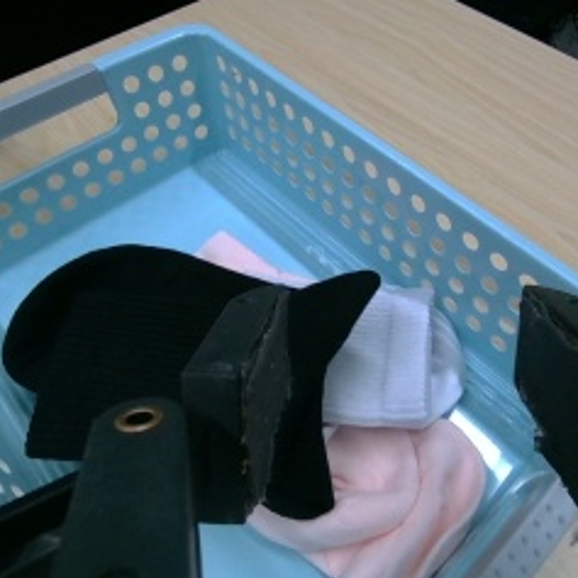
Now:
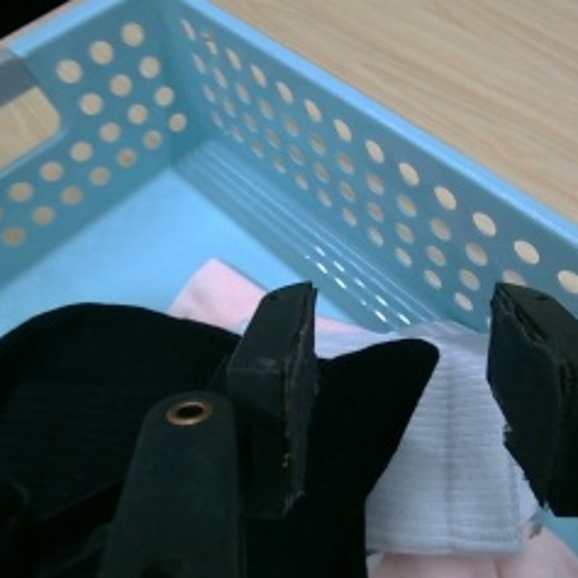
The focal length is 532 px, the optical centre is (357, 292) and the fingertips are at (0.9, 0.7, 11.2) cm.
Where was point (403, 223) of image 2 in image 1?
[387, 224]
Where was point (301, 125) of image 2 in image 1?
[298, 136]
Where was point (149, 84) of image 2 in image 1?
[185, 100]
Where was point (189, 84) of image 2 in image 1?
[214, 103]
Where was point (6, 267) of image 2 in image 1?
[58, 226]
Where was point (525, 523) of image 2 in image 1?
[434, 408]
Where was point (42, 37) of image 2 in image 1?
[118, 58]
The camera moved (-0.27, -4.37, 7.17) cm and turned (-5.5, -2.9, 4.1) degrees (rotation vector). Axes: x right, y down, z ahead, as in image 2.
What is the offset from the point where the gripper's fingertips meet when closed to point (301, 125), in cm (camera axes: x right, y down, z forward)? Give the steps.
Match in image 1: (298, 136)
Lens distortion: small
With the camera's turn undone = (298, 136) rotated by (5.5, 2.9, -4.1) degrees = (310, 84)
Disparity in y = 84 - 125 = -41 px
Pixels from centre = 84 - 292 = -208 px
Depth = (focal length × move down - pixels from centre × move ahead) / disparity = (532 × (-4.37) - (-208) × 7.17) / (-41) = (-2324.84 - (-1491.36)) / (-41) = -833.48 / (-41) = 20.3 cm
Right of the camera = (x - centre x) × depth / focal length = (301 - 357) × 20.3 / 532 = -2.1 cm
Down from the camera = (y - centre y) × depth / focal length = (125 - 292) × 20.3 / 532 = -6.4 cm
From the fingertips = (right, down, depth) - fingertips = (-2.1, -6.4, 20.3) - (0.9, 0.7, 11.2) = (-3.0, -7.1, 9.1) cm
Between the fingers? no
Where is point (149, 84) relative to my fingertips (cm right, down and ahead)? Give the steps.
Match in image 1: (185, 100)
Lens distortion: small
With the camera's turn undone = (185, 100) rotated by (5.5, 2.9, -4.1) degrees = (193, 56)
Disparity in x = 193 - 149 = 44 px
Pixels from centre = 193 - 357 = -164 px
Depth = (focal length × move right - pixels from centre × move ahead) / disparity = (532 × (-0.27) - (-164) × 7.17) / 44 = (-143.64 - (-1175.88)) / 44 = 1032.24 / 44 = 23.5 cm
Right of the camera = (x - centre x) × depth / focal length = (149 - 357) × 23.5 / 532 = -9.2 cm
Down from the camera = (y - centre y) × depth / focal length = (84 - 292) × 23.5 / 532 = -9.2 cm
From the fingertips = (right, down, depth) - fingertips = (-9.2, -9.2, 23.5) - (0.9, 0.7, 11.2) = (-10.1, -9.9, 12.3) cm
Between the fingers? no
